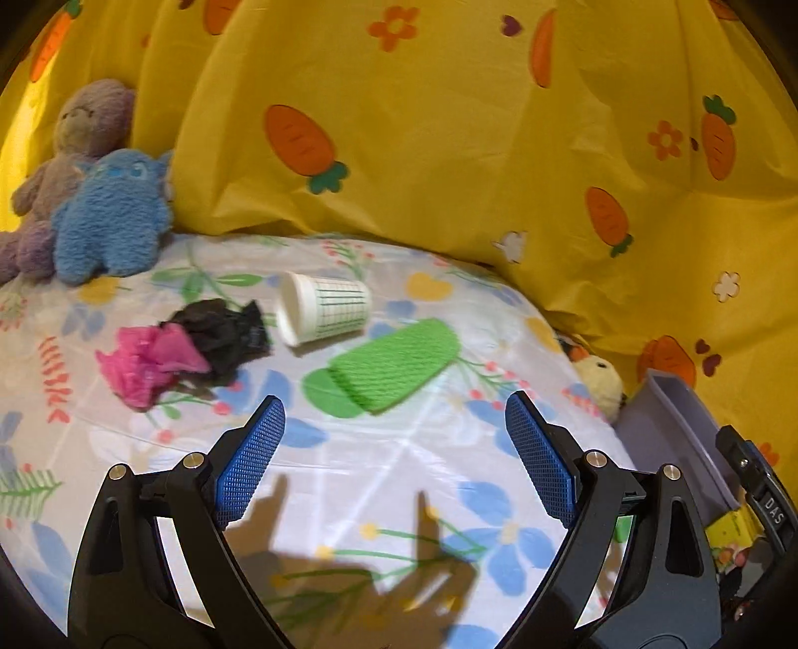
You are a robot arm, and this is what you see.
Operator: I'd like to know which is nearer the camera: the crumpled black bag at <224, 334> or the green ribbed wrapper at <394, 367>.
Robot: I'd say the crumpled black bag.
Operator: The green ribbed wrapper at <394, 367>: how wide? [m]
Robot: Roughly 0.058 m.
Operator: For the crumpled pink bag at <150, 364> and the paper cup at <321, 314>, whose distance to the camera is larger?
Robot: The paper cup lies farther out.
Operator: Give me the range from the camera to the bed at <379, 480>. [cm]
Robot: 19.2 cm from the camera.
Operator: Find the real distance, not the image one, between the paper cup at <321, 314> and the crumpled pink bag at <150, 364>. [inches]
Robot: The distance is about 6.0 in.
